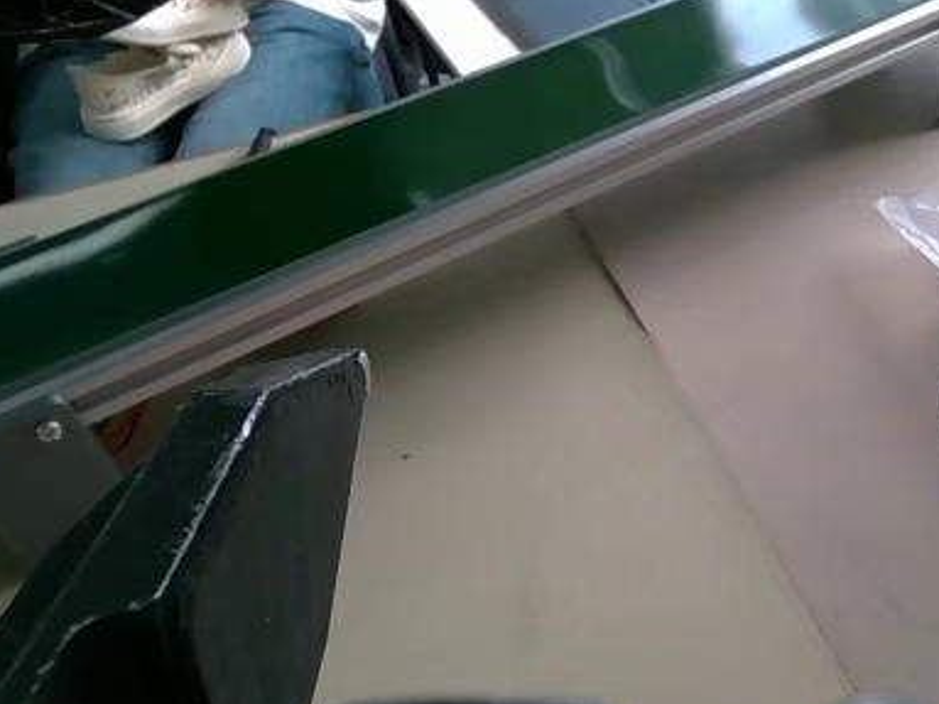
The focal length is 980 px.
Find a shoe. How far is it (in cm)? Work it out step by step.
Location: (131, 91)
Opposite edges: (81, 109), (249, 57)
Size in the image = √((249 − 81)² + (109 − 57)²) = 176 px
Real size ≈ 14.9 cm
Distance from the camera = focal length × real size / size in the image = 980 × 14.9 / 176 = 83.0 cm
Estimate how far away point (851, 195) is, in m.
0.450
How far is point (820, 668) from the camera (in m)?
0.276
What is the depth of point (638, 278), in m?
0.419
